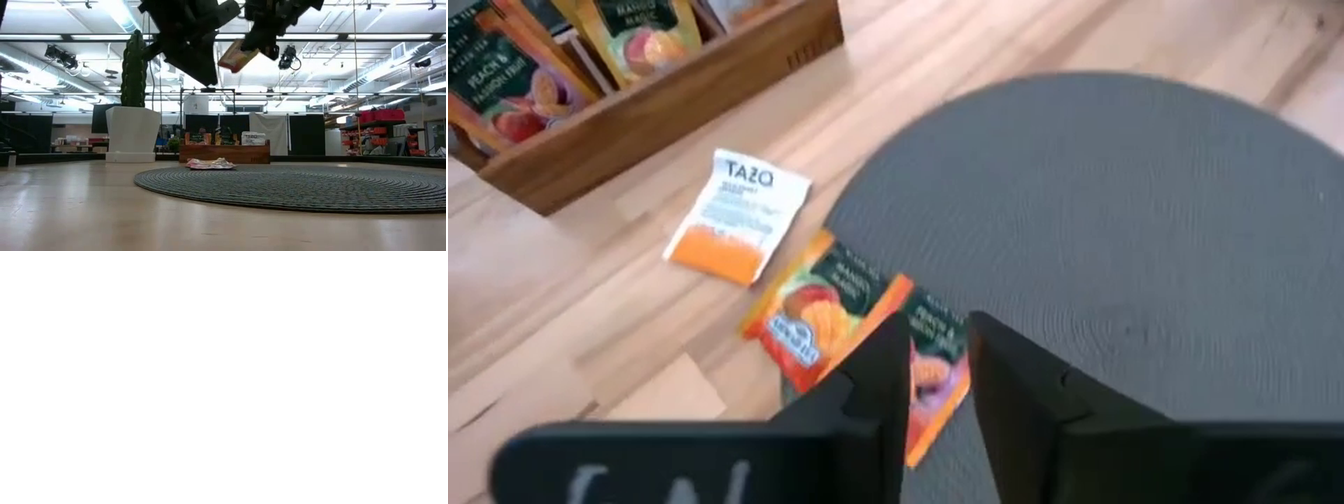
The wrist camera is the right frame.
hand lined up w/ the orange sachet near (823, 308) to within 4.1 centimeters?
no
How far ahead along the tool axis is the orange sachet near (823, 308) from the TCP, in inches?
5.1 inches along the approach axis.
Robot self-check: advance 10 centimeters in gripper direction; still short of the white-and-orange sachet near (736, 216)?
yes
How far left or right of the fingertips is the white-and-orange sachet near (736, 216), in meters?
0.113 meters left or so.
